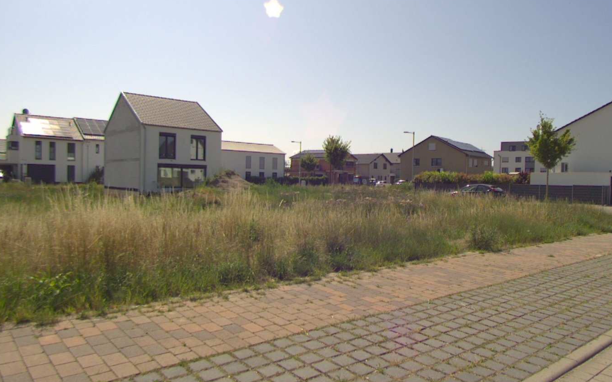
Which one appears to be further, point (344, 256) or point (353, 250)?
point (353, 250)

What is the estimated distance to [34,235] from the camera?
6061mm

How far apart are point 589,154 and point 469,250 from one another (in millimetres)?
34834

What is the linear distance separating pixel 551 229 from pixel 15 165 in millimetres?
68348

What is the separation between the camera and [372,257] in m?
7.62

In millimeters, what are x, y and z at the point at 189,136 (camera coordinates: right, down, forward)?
(-11248, -5085, 44374)

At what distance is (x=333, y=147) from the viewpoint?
138ft

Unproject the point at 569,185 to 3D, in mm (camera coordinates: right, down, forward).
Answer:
(20513, -391, 34230)

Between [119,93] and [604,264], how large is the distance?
4633 centimetres

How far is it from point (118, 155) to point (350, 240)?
43.4m

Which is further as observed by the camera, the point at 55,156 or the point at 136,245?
the point at 55,156

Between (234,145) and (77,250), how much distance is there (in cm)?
7557

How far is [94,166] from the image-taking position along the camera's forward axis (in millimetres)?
62358

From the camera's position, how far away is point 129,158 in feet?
144

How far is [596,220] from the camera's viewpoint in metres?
14.7

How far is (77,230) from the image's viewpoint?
5.52 metres

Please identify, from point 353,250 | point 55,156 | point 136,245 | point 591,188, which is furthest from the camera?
point 55,156

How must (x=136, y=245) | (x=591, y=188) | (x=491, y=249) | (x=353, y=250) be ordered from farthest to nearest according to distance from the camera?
(x=591, y=188)
(x=491, y=249)
(x=353, y=250)
(x=136, y=245)

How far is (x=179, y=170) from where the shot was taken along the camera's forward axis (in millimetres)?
44137

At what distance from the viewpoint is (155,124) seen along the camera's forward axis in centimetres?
4218

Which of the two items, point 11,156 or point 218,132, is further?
point 11,156

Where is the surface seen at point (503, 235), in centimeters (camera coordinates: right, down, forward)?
(483, 104, 1086)

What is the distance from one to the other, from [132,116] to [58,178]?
23457 mm
